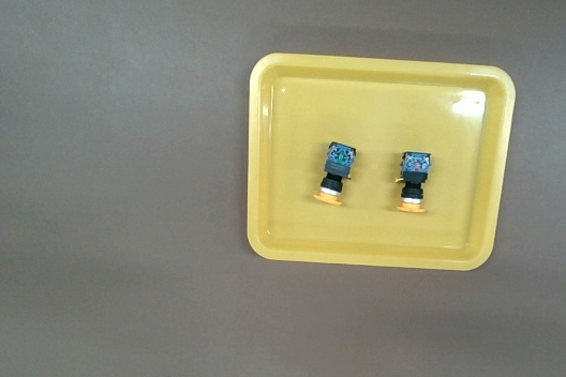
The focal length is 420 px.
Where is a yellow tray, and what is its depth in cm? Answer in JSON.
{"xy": [385, 108], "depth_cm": 54.7}
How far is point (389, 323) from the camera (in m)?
0.612
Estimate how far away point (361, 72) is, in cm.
52.2
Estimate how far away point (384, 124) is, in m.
0.551
